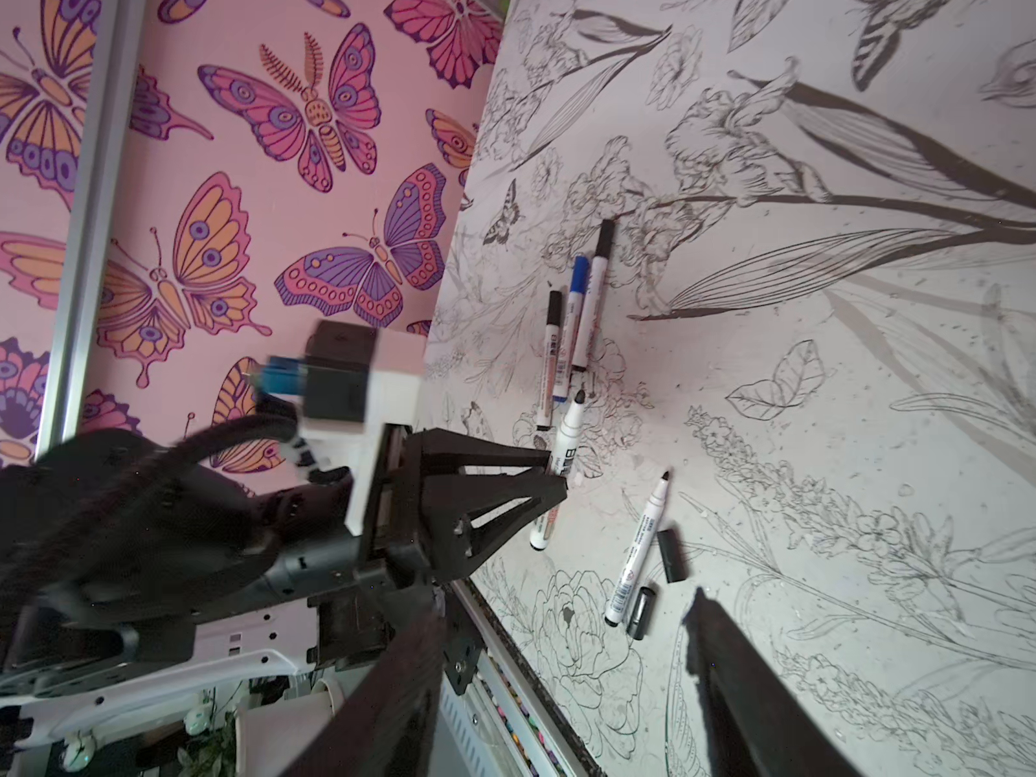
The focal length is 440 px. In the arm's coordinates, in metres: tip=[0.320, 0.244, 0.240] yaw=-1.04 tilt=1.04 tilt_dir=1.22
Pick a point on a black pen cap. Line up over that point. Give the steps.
Black pen cap: at (608, 225)
Spot straight below the gripper: (859, 551)
Offset right in the image ≈ -0.160 m
Offset up in the image ≈ 0.264 m
Image right, in the arm's axes = (cos(yaw), sin(yaw)) = (cos(-1.04), sin(-1.04)) = (0.506, -0.862)
Image up, in the arm's axes = (-sin(yaw), cos(yaw)) = (0.862, 0.506)
Move = offset right * image right + offset up * image up = -0.160 * (0.506, -0.862) + 0.264 * (0.862, 0.506) = (0.147, 0.272) m
Target = tip + move = (0.320, 0.244) + (0.147, 0.272) = (0.467, 0.516) m
Length of the move = sqrt(0.147^2 + 0.272^2) = 0.309 m
Lined up before the move (within 0.02 m)? 0.309 >= 0.02, so no
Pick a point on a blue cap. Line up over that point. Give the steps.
Blue cap: at (583, 263)
Spot straight below the gripper: (859, 551)
Offset right in the image ≈ -0.193 m
Offset up in the image ≈ 0.240 m
Image right, in the arm's axes = (cos(yaw), sin(yaw)) = (cos(-1.04), sin(-1.04)) = (0.506, -0.862)
Image up, in the arm's axes = (-sin(yaw), cos(yaw)) = (0.862, 0.506)
Move = offset right * image right + offset up * image up = -0.193 * (0.506, -0.862) + 0.240 * (0.862, 0.506) = (0.109, 0.288) m
Target = tip + move = (0.320, 0.244) + (0.109, 0.288) = (0.429, 0.532) m
Length of the move = sqrt(0.109^2 + 0.288^2) = 0.308 m
Lined up before the move (within 0.02 m)? 0.308 >= 0.02, so no
